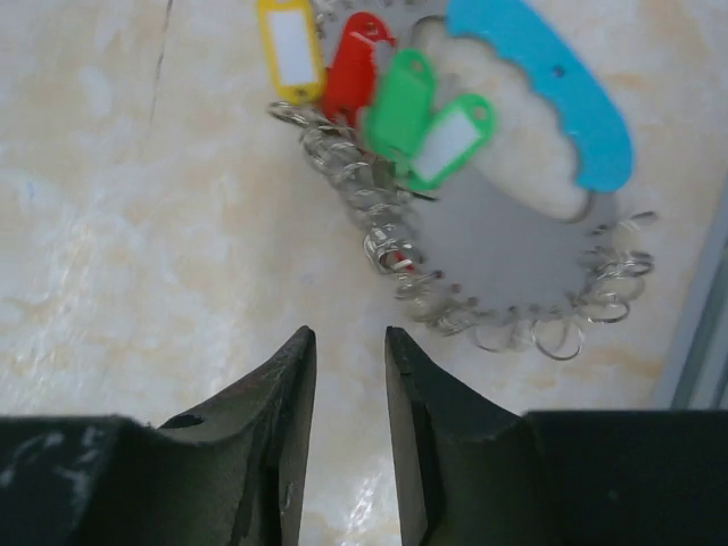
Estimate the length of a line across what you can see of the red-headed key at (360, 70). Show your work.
Physical size ≈ 2.1 cm
Endpoints: (333, 59), (375, 77)
Apparent size = √((375 − 333)² + (77 − 59)²) = 46 px
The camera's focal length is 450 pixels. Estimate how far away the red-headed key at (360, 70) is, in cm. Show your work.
Depth = focal length × physical size / apparent size = 450 × 2.1 / 46 = 20.5 cm
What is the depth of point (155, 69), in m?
0.210
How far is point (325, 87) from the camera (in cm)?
20.0
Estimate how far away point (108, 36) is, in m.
0.211
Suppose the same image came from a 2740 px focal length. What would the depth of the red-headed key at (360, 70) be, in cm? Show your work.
Depth = focal length × physical size / apparent size = 2740 × 2.1 / 46 = 125.1 cm
